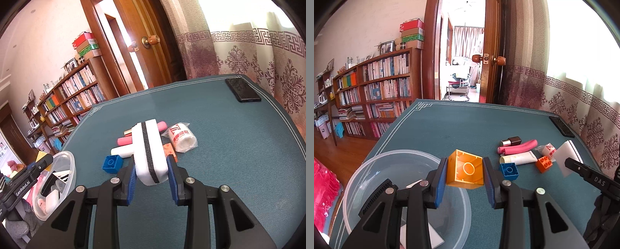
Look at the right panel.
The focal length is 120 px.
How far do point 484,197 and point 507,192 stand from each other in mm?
128

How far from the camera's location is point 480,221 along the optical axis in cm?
13.8

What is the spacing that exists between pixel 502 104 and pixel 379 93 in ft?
4.233

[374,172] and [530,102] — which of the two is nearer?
[374,172]

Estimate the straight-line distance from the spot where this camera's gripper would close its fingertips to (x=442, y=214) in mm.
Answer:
100

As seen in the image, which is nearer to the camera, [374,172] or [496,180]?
[496,180]

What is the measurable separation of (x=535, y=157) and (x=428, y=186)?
0.273m

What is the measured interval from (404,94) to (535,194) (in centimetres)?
129.6

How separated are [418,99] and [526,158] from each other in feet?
1.676

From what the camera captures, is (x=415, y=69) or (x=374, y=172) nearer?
(x=374, y=172)

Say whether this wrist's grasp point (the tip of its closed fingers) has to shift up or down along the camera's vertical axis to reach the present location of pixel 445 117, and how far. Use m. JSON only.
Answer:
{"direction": "up", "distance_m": 0.081}

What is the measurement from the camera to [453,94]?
3.186m

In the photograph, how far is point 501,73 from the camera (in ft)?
2.647

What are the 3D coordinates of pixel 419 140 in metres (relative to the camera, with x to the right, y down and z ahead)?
(-0.115, 0.026, 0.288)

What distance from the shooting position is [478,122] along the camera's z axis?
37.5 centimetres

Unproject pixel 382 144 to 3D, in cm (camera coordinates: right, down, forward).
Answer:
(-22.7, 3.7, 26.5)

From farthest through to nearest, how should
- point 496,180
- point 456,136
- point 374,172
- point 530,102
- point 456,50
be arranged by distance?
point 456,50 → point 530,102 → point 456,136 → point 374,172 → point 496,180

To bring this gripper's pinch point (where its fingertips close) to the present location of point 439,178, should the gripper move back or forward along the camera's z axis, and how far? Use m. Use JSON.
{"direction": "back", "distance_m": 0.047}

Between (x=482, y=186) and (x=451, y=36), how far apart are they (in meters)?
4.537

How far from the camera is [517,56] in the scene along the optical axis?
554 mm

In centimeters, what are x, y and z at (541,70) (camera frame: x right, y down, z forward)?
(45.2, -36.0, 51.5)

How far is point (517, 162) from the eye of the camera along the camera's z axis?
8.69 inches

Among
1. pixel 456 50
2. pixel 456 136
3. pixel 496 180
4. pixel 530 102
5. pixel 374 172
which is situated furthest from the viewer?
pixel 456 50

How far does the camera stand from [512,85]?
2.177ft

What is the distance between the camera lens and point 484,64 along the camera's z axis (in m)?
0.498

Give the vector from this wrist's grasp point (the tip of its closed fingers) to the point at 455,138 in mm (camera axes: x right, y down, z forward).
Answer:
(-22, -15, 174)

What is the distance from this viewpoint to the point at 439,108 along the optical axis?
0.456 m
